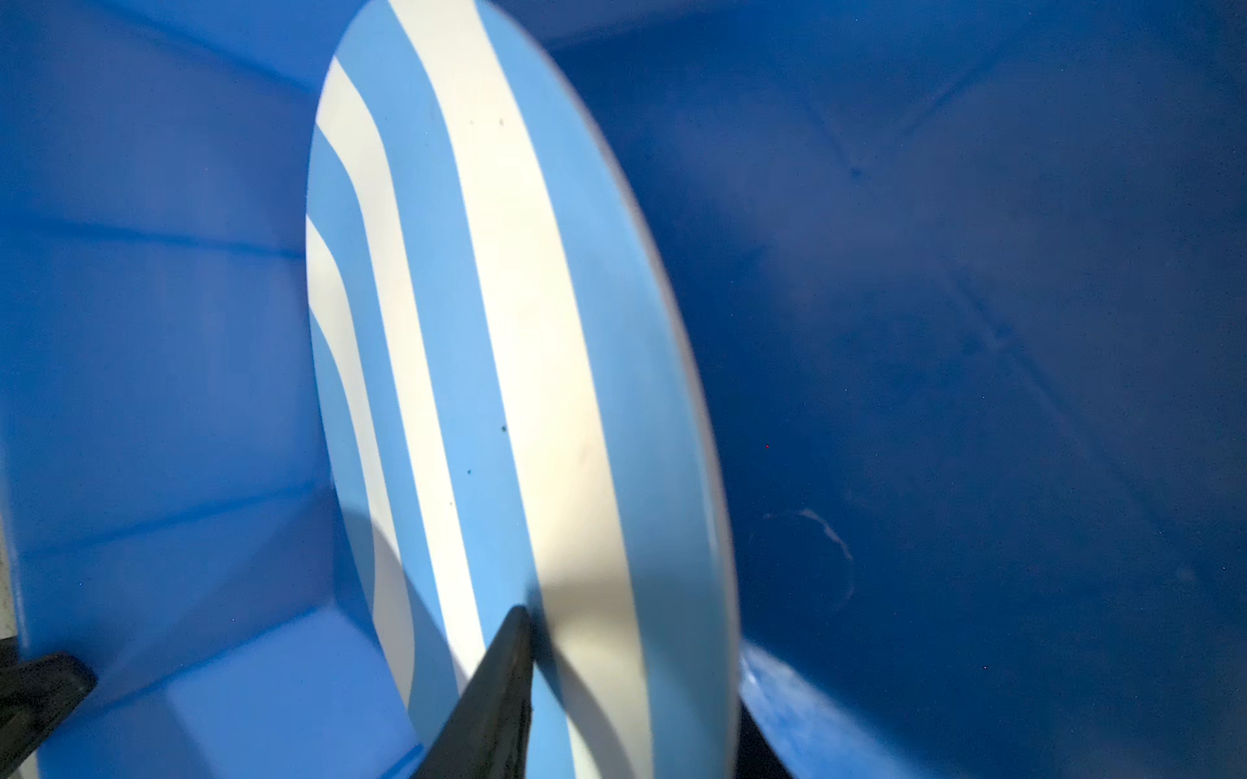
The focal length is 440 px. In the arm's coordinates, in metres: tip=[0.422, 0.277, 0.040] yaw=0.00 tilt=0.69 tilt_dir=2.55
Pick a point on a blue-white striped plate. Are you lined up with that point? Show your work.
Blue-white striped plate: pixel (517, 428)
Where the gripper would land if it went straight down: (593, 629)
Error right in the image ≈ -0.012 m
Error up in the image ≈ 0.042 m
Image right, in the arm's axes = (cos(yaw), sin(yaw)) = (cos(0.00), sin(0.00)) = (1.000, 0.000)
Image up, in the arm's axes = (-sin(yaw), cos(yaw)) = (0.000, 1.000)
Move = error right × image right + error up × image up = -0.012 × (1.000, 0.000) + 0.042 × (0.000, 1.000) = (-0.012, 0.042) m
Target = tip + move = (0.422, 0.277) + (-0.012, 0.042) = (0.410, 0.319) m
Distance to move = √((-0.012)² + 0.042²) = 0.044 m
Lined up (within 0.02 m)? 0.044 ≥ 0.02, so no
